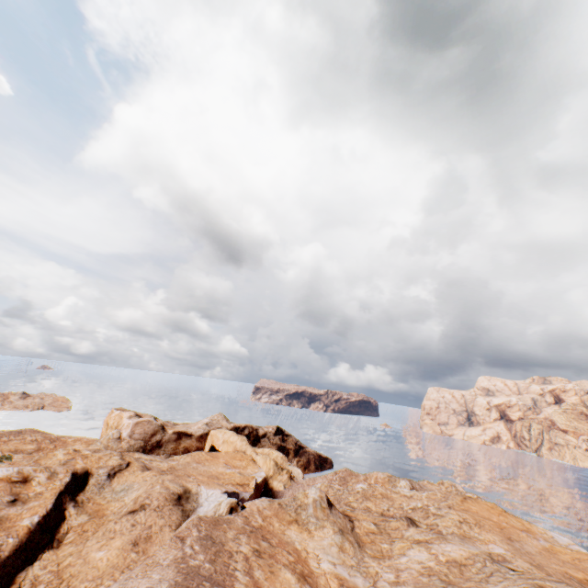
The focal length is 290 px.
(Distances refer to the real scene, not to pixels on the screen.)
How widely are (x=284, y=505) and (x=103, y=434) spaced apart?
58345 mm

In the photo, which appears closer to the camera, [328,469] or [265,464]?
[265,464]

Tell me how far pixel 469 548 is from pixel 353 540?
892 centimetres

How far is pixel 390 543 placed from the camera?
23.8 meters

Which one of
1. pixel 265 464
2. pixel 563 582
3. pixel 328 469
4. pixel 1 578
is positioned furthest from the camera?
pixel 328 469

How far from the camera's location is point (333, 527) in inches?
931

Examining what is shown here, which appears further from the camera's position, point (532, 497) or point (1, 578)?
point (532, 497)

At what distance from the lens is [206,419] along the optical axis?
66.5 m

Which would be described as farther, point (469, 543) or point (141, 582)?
point (469, 543)

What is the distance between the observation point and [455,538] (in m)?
24.8

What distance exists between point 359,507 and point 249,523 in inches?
633

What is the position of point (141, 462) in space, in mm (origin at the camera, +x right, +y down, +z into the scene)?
(-17326, 19210, 33500)

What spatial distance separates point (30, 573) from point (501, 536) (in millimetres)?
34528

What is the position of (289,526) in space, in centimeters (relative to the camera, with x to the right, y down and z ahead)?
(-33, 1842, 2325)

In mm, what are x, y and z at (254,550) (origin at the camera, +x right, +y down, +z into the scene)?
(-2549, 16377, 18750)

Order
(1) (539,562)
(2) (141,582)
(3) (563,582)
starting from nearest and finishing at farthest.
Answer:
(2) (141,582), (3) (563,582), (1) (539,562)

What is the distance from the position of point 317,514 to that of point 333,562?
4.57m

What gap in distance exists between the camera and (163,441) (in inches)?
2077

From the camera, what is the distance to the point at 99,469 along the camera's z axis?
29922 mm

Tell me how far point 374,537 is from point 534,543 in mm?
14268

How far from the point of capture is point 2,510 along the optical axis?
20625 millimetres

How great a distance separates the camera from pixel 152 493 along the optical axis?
78.3ft

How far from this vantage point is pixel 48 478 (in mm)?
25734
